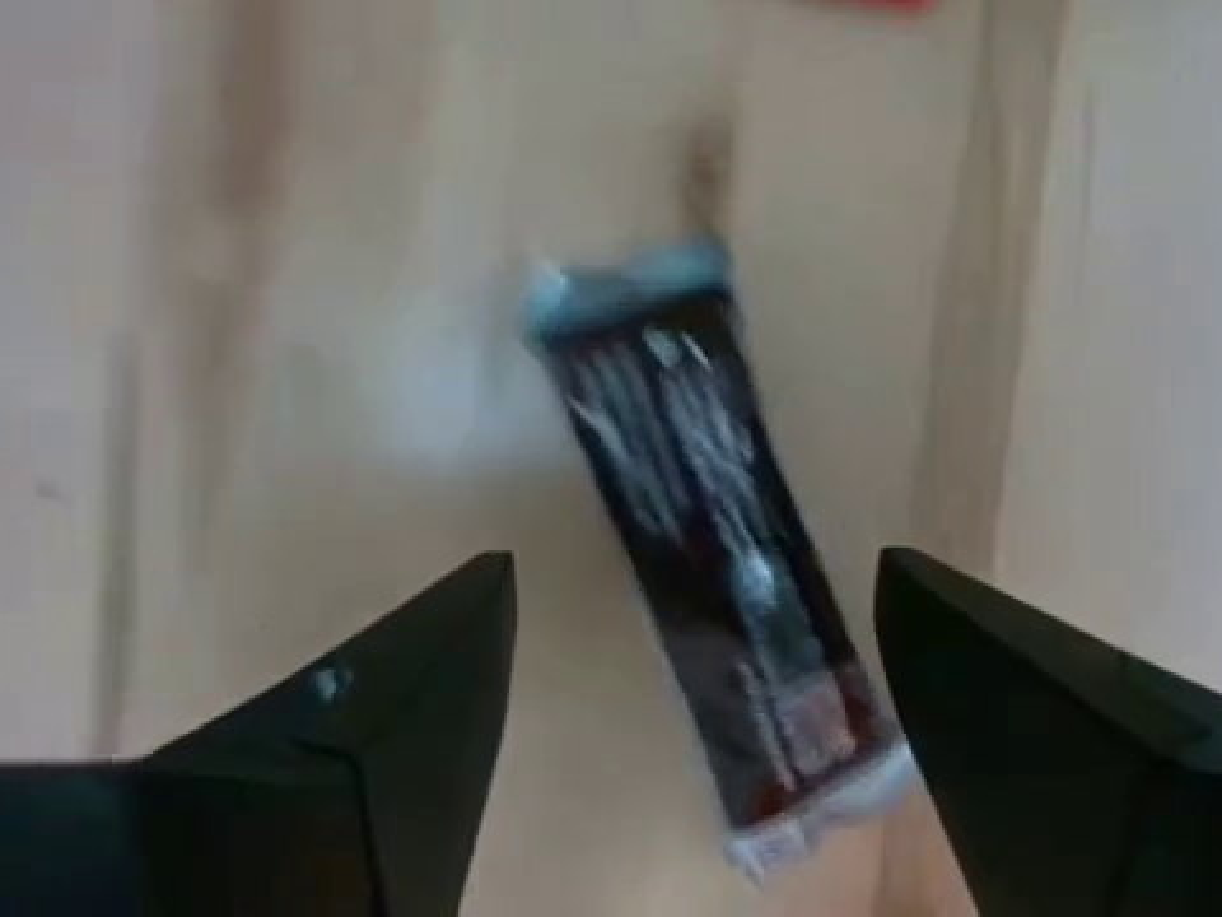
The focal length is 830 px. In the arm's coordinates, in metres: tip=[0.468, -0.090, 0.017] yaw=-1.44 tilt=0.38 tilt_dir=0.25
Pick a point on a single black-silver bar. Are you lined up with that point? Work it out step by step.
Single black-silver bar: at (714, 592)
Spot straight below the gripper: (717, 589)
Offset right in the picture ~ -0.001 m
Offset up in the picture ~ 0.000 m
Picture right, in the arm's axes = (cos(yaw), sin(yaw)) = (cos(-1.44), sin(-1.44)) = (0.130, -0.991)
Picture up, in the arm's axes = (-sin(yaw), cos(yaw)) = (0.991, 0.130)
Move = offset right * picture right + offset up * picture up = -0.001 * (0.130, -0.991) + 0.000 * (0.991, 0.130) = (0.000, 0.001) m
Target = tip + move = (0.468, -0.090) + (0.000, 0.001) = (0.468, -0.089) m
Distance to move = sqrt(0.000**2 + 0.001**2) = 0.001 m
Lined up (within 0.02 m)? 0.001 < 0.02, so yes
